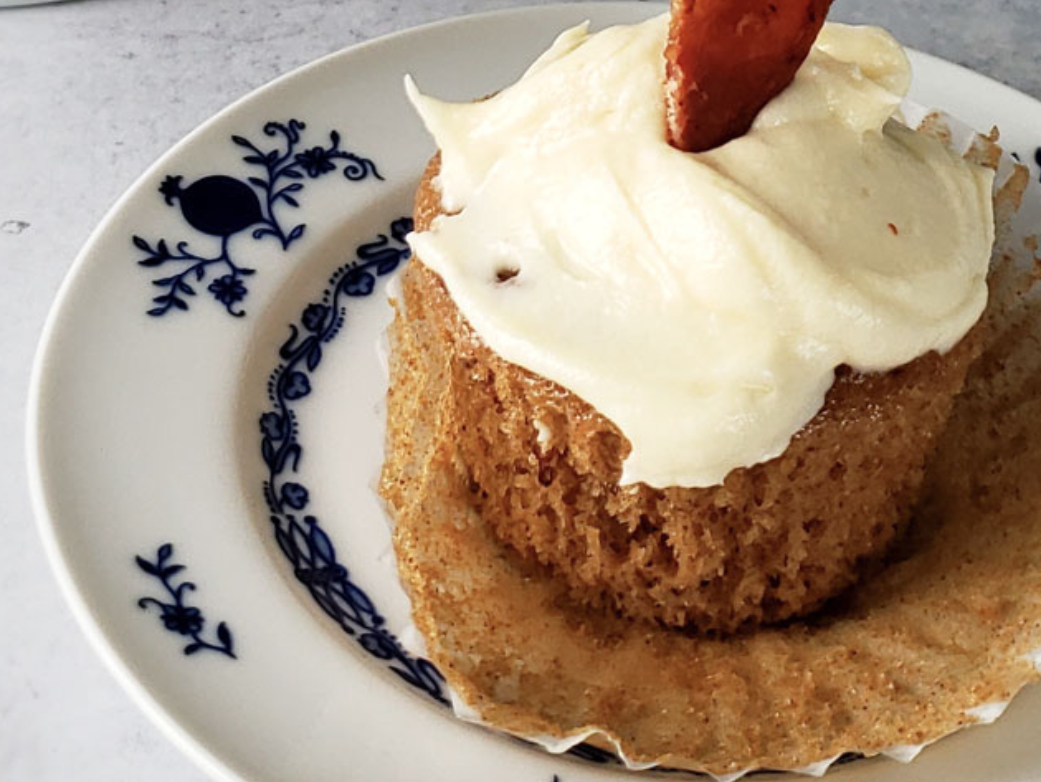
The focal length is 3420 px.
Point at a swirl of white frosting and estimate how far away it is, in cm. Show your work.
Location: (704, 243)
Edges: (418, 235), (987, 258)
Span in pixels = √((987 - 418)² + (258 - 235)²) = 569 px
Physical span ≈ 6.5 cm
Distance from the camera = focal length × physical span / span in pixels = 3420 × 6.5 / 569 = 39.1 cm
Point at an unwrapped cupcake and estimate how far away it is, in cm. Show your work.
Location: (739, 397)
Edges: (620, 28), (858, 749)
Span in pixels = √((858 - 620)² + (749 - 28)²) = 759 px
Physical span ≈ 8.7 cm
Distance from the camera = focal length × physical span / span in pixels = 3420 × 8.7 / 759 = 39.2 cm
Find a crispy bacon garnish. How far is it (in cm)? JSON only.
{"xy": [736, 35], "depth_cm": 39.6}
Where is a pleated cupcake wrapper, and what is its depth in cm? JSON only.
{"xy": [869, 632], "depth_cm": 39.1}
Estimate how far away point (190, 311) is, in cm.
42.4
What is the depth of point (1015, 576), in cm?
39.1
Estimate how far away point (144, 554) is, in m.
0.389
